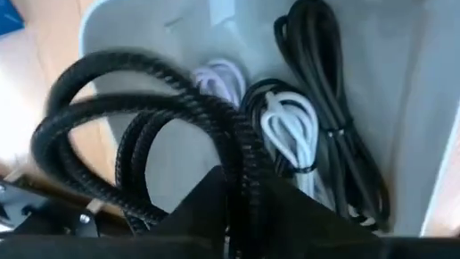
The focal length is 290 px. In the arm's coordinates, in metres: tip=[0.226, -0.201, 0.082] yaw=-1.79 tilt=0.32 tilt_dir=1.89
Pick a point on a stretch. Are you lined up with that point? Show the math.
Stretch: pixel (247, 177)
Where the gripper would land: (264, 94)
Offset right in the picture ≈ 0.006 m, ignoring height (the point only appears left of the landing spot because of the viewpoint)
Offset up in the picture ≈ 0.016 m, ignoring height (the point only appears below the landing spot because of the viewpoint)
Picture right, in the arm's axes = (cos(yaw), sin(yaw)) = (cos(-1.79), sin(-1.79)) = (-0.217, -0.976)
Picture up, in the arm's axes = (-sin(yaw), cos(yaw)) = (0.976, -0.217)
Move = offset right × picture right + offset up × picture up = 0.006 × (-0.217, -0.976) + 0.016 × (0.976, -0.217) = (0.014, -0.009) m
New position = tip + move = (0.226, -0.201) + (0.014, -0.009) = (0.240, -0.210) m
Distance to move = √(0.014² + (-0.009)²) = 0.017 m
Lined up (within 0.02 m)? 0.017 < 0.02, so yes
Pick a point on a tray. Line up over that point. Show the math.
Tray: pixel (421, 73)
Where the gripper would land: (264, 94)
Offset right in the picture ≈ 0.085 m
Offset up in the picture ≈ 0.018 m
Picture right, in the arm's axes = (cos(yaw), sin(yaw)) = (cos(-1.79), sin(-1.79)) = (-0.217, -0.976)
Picture up, in the arm's axes = (-sin(yaw), cos(yaw)) = (0.976, -0.217)
Move = offset right × picture right + offset up × picture up = 0.085 × (-0.217, -0.976) + 0.018 × (0.976, -0.217) = (-0.001, -0.087) m
New position = tip + move = (0.226, -0.201) + (-0.001, -0.087) = (0.225, -0.288) m
Distance to move = √((-0.001)² + (-0.087)²) = 0.087 m
Lined up already (within 0.02 m)? 0.087 ≥ 0.02, so no
